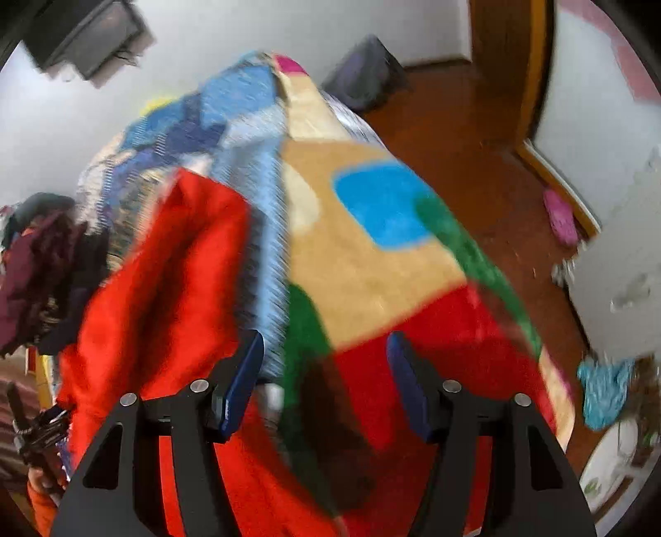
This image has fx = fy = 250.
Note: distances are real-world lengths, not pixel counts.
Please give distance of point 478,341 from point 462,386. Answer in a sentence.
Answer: It's about 76 mm.
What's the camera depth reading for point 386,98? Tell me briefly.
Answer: 1128 mm, roughly.
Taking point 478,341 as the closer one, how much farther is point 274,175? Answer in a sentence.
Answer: Point 274,175 is farther by 103 mm.
